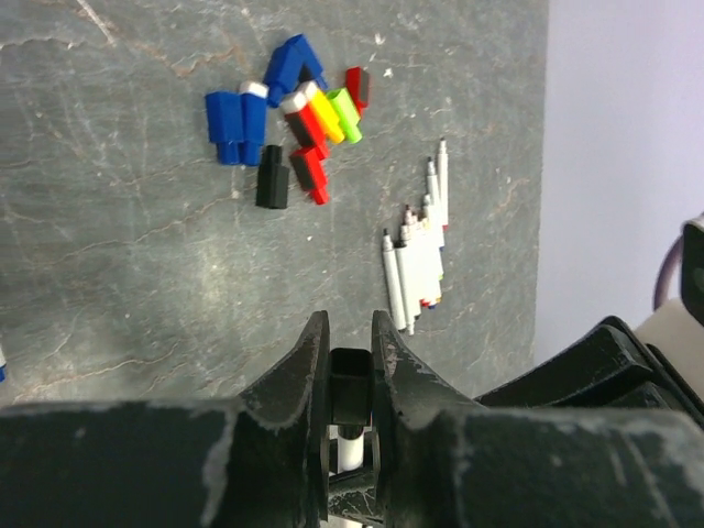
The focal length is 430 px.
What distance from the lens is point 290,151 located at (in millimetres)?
249

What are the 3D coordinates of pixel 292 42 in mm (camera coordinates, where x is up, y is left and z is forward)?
(120, 36, 232)

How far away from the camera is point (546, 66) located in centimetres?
72.5

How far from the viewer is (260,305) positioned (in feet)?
0.77

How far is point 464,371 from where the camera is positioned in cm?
48.5

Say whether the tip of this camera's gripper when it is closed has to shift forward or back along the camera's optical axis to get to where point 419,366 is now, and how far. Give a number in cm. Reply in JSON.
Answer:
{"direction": "back", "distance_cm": 5.4}

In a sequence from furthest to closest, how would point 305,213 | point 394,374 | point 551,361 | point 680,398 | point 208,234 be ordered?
point 305,213, point 208,234, point 551,361, point 680,398, point 394,374

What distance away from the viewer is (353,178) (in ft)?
0.98

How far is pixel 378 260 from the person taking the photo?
1.083ft

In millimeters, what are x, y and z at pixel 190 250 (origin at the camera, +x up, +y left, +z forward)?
(6, 78, 199)

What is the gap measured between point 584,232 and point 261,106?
67.7 cm

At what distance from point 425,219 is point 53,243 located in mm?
280

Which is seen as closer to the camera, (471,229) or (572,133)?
(471,229)

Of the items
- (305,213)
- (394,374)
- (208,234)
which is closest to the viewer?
(394,374)

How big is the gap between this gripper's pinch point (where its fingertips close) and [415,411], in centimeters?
8.1

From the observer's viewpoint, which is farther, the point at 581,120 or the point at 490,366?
the point at 581,120

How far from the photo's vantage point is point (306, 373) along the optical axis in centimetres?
9.1

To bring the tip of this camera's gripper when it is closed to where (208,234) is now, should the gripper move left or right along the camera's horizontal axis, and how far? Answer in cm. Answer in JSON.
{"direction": "left", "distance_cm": 7.0}

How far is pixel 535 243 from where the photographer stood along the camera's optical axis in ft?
2.35

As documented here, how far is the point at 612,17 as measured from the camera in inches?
27.65

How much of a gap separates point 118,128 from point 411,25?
27.3cm

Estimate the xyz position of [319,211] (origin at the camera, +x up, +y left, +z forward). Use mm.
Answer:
(33, 25, 272)

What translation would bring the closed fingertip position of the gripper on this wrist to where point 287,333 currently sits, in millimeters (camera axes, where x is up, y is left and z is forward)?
(-22, 40, 105)

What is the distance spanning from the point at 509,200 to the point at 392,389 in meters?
0.56

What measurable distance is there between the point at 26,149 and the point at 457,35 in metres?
0.40

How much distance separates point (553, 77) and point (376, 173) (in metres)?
0.60

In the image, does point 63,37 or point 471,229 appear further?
point 471,229
